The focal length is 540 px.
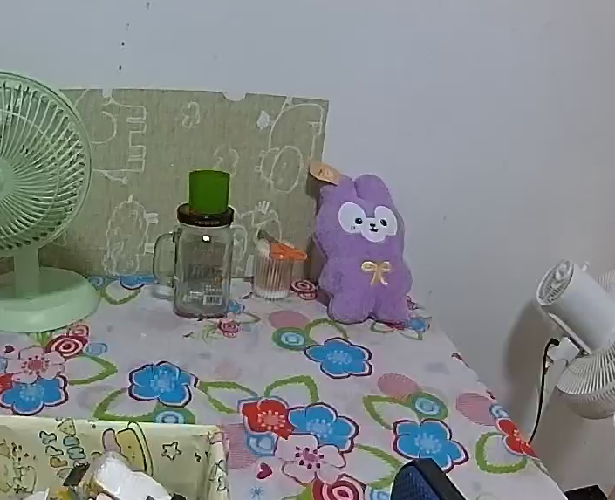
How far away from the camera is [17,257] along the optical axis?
626 millimetres

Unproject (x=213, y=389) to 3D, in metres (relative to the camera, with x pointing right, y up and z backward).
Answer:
(-0.097, -0.147, -0.547)

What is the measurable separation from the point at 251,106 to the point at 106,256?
0.316 m

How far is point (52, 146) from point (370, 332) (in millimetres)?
465

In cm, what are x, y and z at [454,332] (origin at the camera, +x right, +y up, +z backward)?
(28.4, -14.7, -98.7)

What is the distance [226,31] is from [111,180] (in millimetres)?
276

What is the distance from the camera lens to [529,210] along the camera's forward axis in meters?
0.940

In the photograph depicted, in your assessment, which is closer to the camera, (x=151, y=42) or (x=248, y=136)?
(x=151, y=42)

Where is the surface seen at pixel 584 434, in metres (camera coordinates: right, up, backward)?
(0.778, -0.455, -1.251)

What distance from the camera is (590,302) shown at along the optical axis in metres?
0.816

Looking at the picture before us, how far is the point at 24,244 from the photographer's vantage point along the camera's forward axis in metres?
0.548

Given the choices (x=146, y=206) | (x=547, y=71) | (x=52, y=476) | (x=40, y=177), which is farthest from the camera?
(x=547, y=71)

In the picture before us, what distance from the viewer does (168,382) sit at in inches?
21.59

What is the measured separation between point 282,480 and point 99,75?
0.580 m

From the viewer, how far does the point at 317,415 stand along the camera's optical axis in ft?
1.745

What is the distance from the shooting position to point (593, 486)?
136.6 centimetres

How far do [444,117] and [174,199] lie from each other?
45.1cm

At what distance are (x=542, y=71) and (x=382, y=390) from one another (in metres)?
0.637

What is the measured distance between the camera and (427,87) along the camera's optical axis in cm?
81.6

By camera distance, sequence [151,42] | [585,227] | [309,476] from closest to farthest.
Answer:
[309,476] → [151,42] → [585,227]

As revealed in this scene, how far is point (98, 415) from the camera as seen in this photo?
0.473m

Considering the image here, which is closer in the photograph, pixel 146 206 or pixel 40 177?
pixel 40 177
